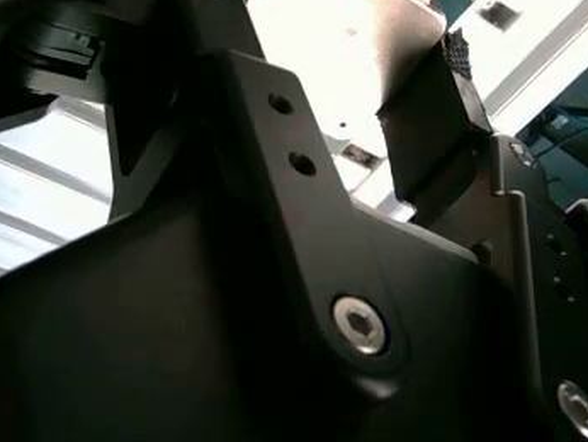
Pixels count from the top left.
Is the spot at pixel column 561, row 191 nearer the camera than the spot at pixel column 454, row 383, or is it the reverse? Reply in plain English.
Answer: It looks like the spot at pixel column 454, row 383 is nearer.
Give me the range from the camera to the spot at pixel column 60, row 2. Reply in plain English.
Answer: Approximately 9.9 centimeters.
Along the viewing direction, how far away is the spot at pixel column 213, row 17? Reply in plain English.
Answer: I'd say 10.3 centimeters.
Of the two, the spot at pixel column 305, row 63 and the spot at pixel column 123, row 386, which is closest to the camera? Reply in plain English.
Answer: The closer one is the spot at pixel column 123, row 386.
If I drew a straight line from the spot at pixel column 305, row 63 to the spot at pixel column 60, row 2, how long would it be? Reply in plain English.
Answer: Best guess: 6.4 centimeters.
